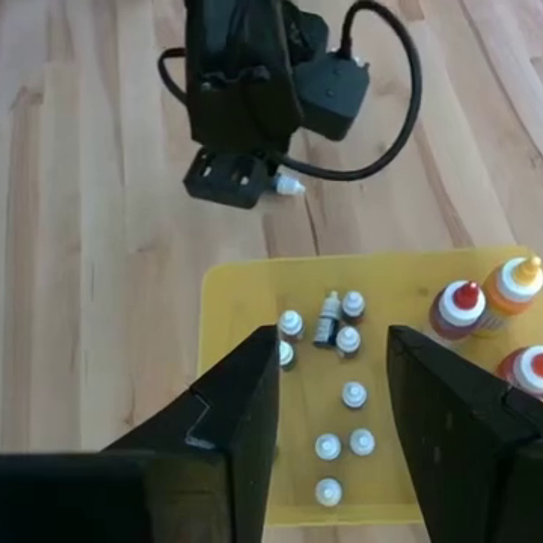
The side of the gripper that the yellow tray at 263,287 is on is the left.
Straight-line range from the fingertips to the white cap at 326,489: 0.259 meters.
